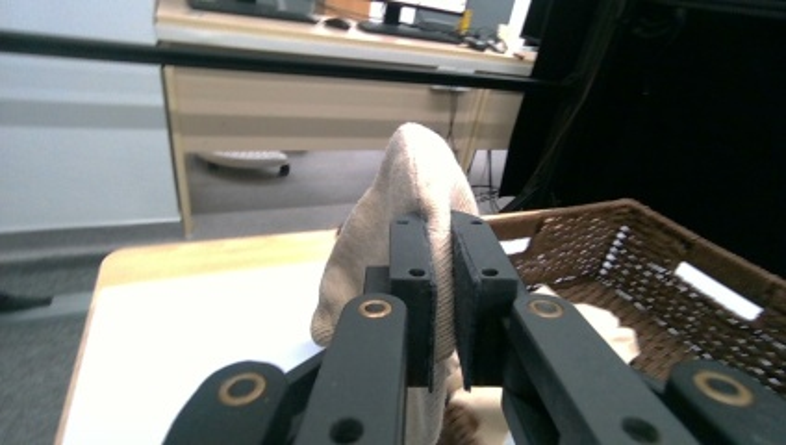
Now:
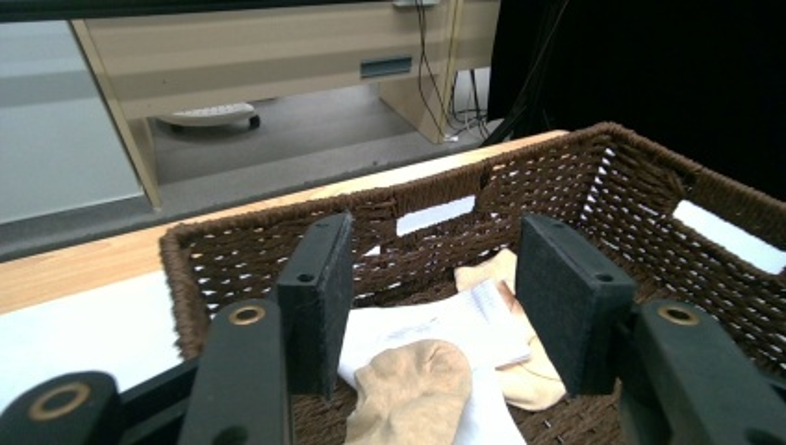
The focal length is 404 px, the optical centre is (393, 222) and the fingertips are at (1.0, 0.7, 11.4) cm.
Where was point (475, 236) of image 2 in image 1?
[525, 270]
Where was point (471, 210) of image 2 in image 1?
[525, 250]
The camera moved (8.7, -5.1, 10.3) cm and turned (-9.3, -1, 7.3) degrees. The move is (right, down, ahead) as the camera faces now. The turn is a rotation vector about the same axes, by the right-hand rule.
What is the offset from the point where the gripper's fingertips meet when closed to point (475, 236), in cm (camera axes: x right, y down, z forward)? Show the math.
Same point in image 1: (525, 270)
Lens distortion: small
Without the rotation = (525, 270) rotated by (9.3, 1, -7.3) degrees = (533, 187)
Parallax in x = 533 - 475 = 58 px
Pixels from centre = 533 - 393 = 140 px
Depth = (focal length * move right - pixels from centre * move ahead) / parallax = (404 * 8.7 - 140 * 10.3) / 58 = (3514.8 - 1442) / 58 = 2072.8 / 58 = 35.7 cm
Right of the camera = (x - centre x) * depth / focal length = (475 - 393) * 35.7 / 404 = 7.2 cm
Down from the camera = (y - centre y) * depth / focal length = (236 - 222) * 35.7 / 404 = 1.2 cm
From the fingertips = (right, down, depth) - fingertips = (7.2, 1.2, 35.7) - (1.0, 0.7, 11.4) = (6.2, 0.5, 24.3) cm
Between the fingers? no
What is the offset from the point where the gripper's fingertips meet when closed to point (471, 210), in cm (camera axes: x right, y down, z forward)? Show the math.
Same point in image 1: (525, 250)
Lens distortion: small
Without the rotation = (525, 250) rotated by (9.3, 1, -7.3) degrees = (532, 167)
Parallax in x = 532 - 471 = 61 px
Pixels from centre = 532 - 393 = 139 px
Depth = (focal length * move right - pixels from centre * move ahead) / parallax = (404 * 8.7 - 139 * 10.3) / 61 = (3514.8 - 1431.7) / 61 = 2083.1 / 61 = 34.1 cm
Right of the camera = (x - centre x) * depth / focal length = (471 - 393) * 34.1 / 404 = 6.6 cm
Down from the camera = (y - centre y) * depth / focal length = (210 - 222) * 34.1 / 404 = -1.0 cm
From the fingertips = (right, down, depth) - fingertips = (6.6, -1.0, 34.1) - (1.0, 0.7, 11.4) = (5.6, -1.7, 22.7) cm
Between the fingers? no
